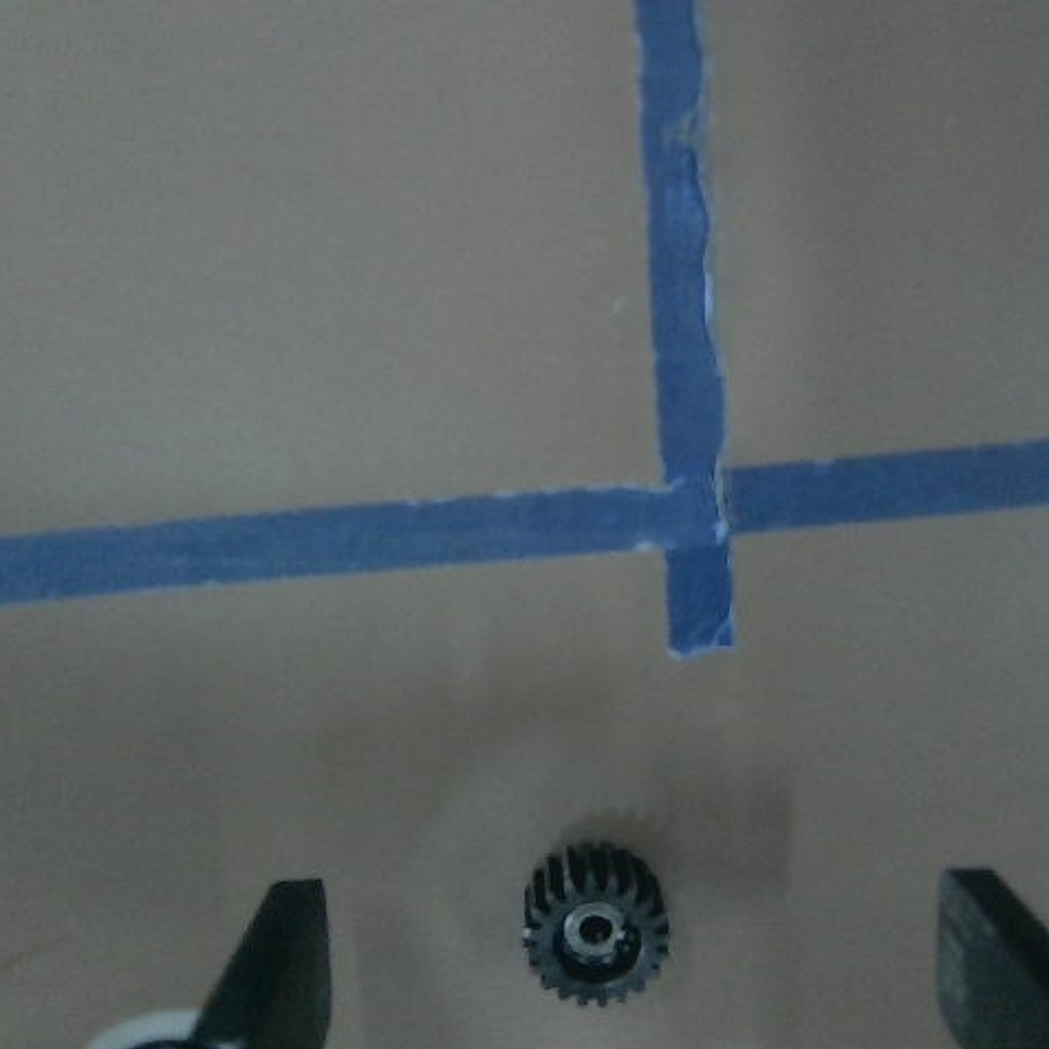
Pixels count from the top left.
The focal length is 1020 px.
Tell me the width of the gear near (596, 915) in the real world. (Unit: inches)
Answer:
Something like 0.8 inches.
